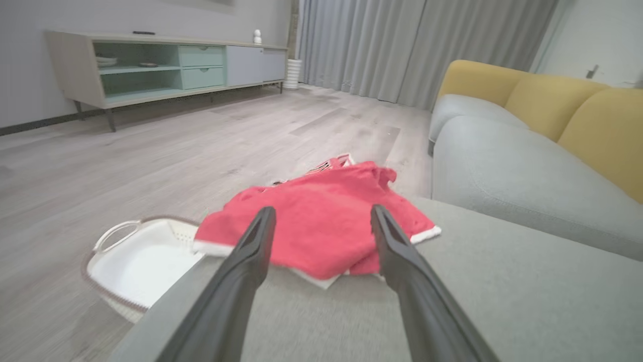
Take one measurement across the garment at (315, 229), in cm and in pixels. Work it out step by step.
Real size ≈ 13.4 cm
Opposite edges: (306, 174), (323, 279)
Apparent size = √((323 - 306)² + (279 - 174)²) = 106 px
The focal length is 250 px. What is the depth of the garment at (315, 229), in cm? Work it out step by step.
Distance = focal length · real size / apparent size = 250 · 13.4 / 106 = 31.6 cm
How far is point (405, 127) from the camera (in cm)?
244.9
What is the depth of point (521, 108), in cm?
191.6
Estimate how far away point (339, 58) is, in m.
3.675
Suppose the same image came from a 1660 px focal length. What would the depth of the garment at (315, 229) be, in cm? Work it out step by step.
Distance = focal length · real size / apparent size = 1660 · 13.4 / 106 = 209.8 cm
